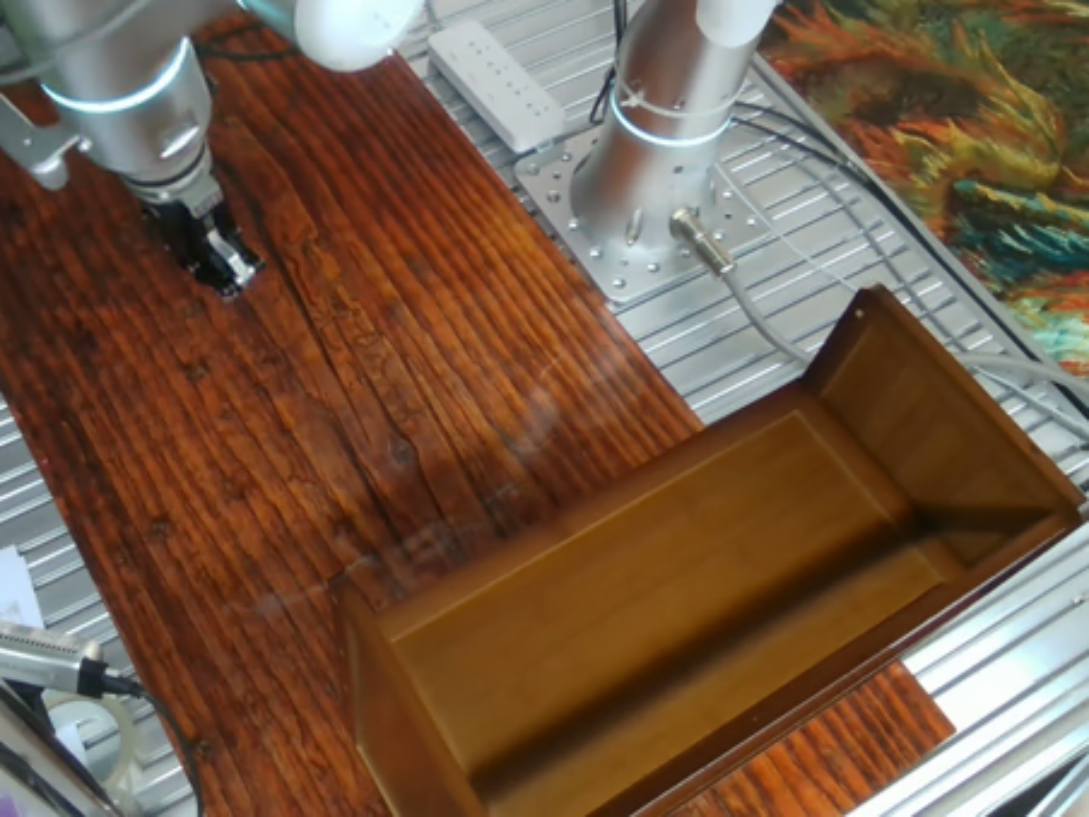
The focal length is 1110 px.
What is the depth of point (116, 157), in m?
0.752
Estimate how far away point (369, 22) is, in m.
0.637
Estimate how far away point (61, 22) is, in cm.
63.1
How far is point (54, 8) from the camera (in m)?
0.621
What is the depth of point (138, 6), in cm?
64.5
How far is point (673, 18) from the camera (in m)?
0.993
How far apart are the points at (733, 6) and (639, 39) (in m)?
0.111
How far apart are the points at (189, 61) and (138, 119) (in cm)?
5.7
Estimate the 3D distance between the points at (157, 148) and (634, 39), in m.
0.516
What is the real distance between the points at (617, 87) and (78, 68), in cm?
61.3
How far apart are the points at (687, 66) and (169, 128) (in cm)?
51.8
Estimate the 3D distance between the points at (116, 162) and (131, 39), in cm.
11.5
